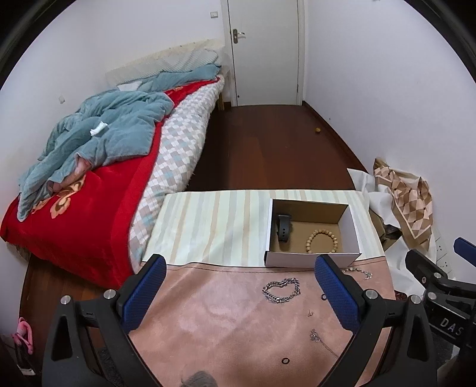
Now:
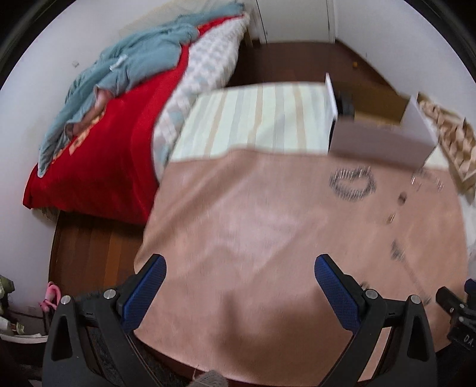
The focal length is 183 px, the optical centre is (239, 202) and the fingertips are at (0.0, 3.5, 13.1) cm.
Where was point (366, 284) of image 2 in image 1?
[287, 359]
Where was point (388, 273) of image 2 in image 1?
[307, 350]
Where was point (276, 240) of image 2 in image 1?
[222, 331]
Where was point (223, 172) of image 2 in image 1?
[183, 281]
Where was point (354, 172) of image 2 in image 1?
[282, 283]
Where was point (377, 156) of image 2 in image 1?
[306, 267]
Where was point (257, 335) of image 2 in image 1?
out of view
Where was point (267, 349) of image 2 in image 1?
out of view
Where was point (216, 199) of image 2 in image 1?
[179, 300]
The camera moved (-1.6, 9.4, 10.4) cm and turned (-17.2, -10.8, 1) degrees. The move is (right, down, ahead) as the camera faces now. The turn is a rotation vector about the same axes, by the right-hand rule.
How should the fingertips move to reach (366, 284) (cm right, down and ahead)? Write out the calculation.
Same point in image 1: (287, 359)
Lens distortion: too large to triangulate
Depth ≈ 16.0 cm
Right of the camera ≈ 15.0 cm
Down from the camera ≈ 9.7 cm
From the fingertips = (right, down, depth) − fingertips = (15.0, 9.7, 16.0) − (0.0, 3.5, 13.1) = (15.0, 6.2, 2.9) cm
Between the fingers? no
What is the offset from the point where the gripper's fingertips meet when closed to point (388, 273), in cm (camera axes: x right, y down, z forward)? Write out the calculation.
Same point in image 1: (307, 350)
Lens distortion: too large to triangulate
Depth ≈ 15.6 cm
Right of the camera ≈ 18.3 cm
Down from the camera ≈ 8.7 cm
From the fingertips = (right, down, depth) − fingertips = (18.3, 8.7, 15.6) − (0.0, 3.5, 13.1) = (18.3, 5.2, 2.5) cm
Between the fingers? no
